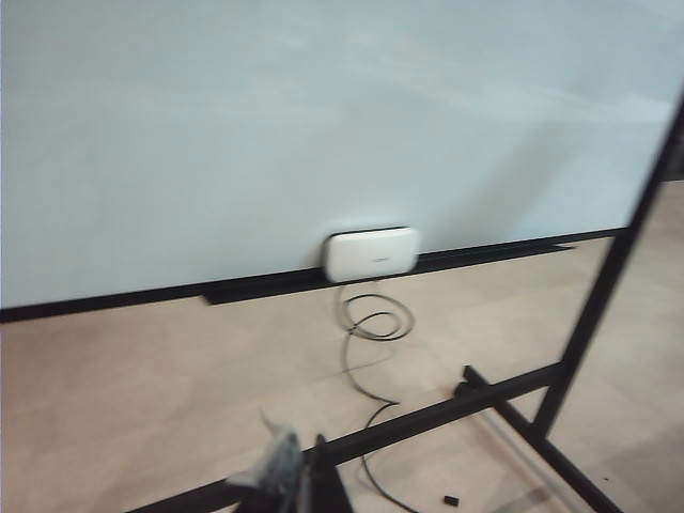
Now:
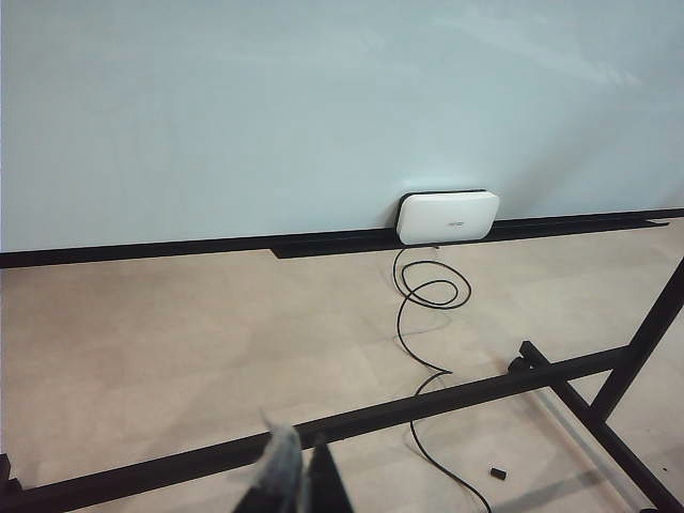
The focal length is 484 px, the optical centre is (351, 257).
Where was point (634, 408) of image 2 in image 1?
[571, 422]
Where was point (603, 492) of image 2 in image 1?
[551, 507]
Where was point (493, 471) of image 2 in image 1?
[446, 499]
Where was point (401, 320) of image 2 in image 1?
[347, 355]
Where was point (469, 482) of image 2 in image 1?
[422, 512]
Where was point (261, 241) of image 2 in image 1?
[193, 288]
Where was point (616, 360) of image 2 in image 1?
[551, 377]
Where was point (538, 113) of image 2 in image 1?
[449, 155]
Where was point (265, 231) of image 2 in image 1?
[196, 279]
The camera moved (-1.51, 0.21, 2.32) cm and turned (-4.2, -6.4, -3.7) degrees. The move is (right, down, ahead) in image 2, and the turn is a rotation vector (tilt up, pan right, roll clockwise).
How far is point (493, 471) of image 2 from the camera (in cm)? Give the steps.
In image 1: (446, 499)
Lens distortion: small
With the camera's turn undone = (446, 499) rotated by (4.2, 6.4, 3.7) degrees = (485, 469)
Disparity in x = 485 − 493 = -8 px, too small to triangulate
Depth ≈ 112.4 cm
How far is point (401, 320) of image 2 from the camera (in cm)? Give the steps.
In image 1: (347, 355)
Lens distortion: small
With the camera's turn undone = (347, 355) rotated by (4.2, 6.4, 3.7) degrees = (396, 320)
Disparity in x = 396 − 401 = -5 px, too small to triangulate
Depth ≈ 152.5 cm
